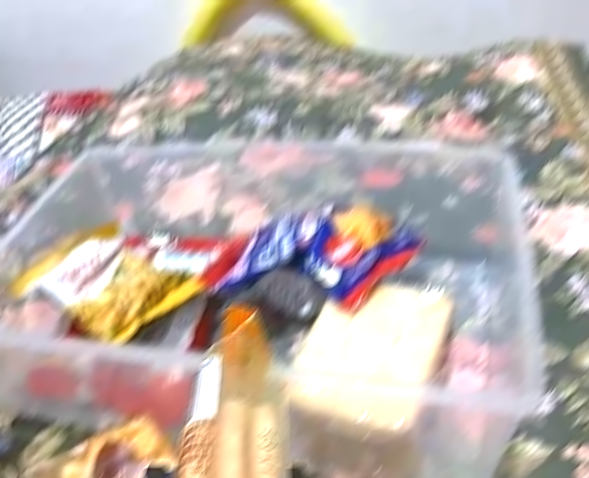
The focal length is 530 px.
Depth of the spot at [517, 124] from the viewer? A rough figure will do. Relative to the camera, the spot at [517, 124] sits at a depth of 18 inches.
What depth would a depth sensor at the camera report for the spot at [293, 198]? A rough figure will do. The spot at [293, 198] has a depth from the camera of 12 inches.
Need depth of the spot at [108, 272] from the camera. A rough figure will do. In camera coordinates, the spot at [108, 272] has a depth of 10 inches.
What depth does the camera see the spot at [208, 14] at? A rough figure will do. The estimated depth of the spot at [208, 14] from the camera is 53 inches.
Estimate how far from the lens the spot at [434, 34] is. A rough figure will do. The distance between the lens and the spot at [434, 34] is 53 inches.
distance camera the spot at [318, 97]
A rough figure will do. The spot at [318, 97] sits 21 inches from the camera.
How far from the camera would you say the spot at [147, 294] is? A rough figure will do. The spot at [147, 294] sits 10 inches from the camera.
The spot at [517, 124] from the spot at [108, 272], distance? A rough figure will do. The estimated distance from the spot at [108, 272] to the spot at [517, 124] is 15 inches.
